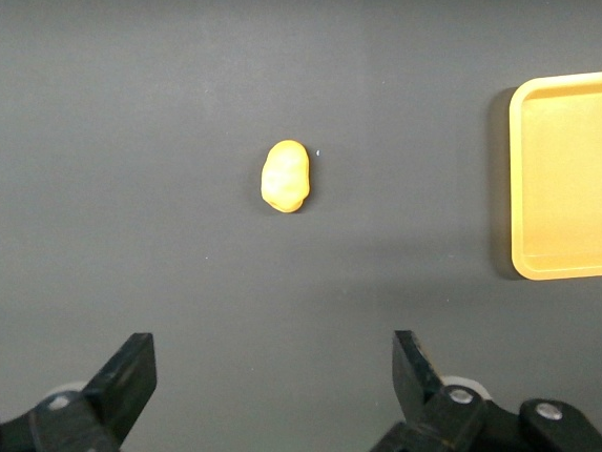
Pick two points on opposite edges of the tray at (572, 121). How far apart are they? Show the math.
True size ≈ 26.1 cm
Edges: (571, 76), (571, 276)
Size in pixels = 276 - 76 = 200 px
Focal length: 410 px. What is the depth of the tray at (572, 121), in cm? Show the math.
Distance from the camera = focal length × true size / size in pixels = 410 × 26.1 / 200 = 53.5 cm
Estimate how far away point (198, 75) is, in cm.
54.8
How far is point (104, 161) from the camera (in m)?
0.571
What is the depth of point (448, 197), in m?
0.559
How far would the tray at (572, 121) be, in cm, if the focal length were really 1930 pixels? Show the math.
Distance from the camera = focal length × true size / size in pixels = 1930 × 26.1 / 200 = 251.9 cm
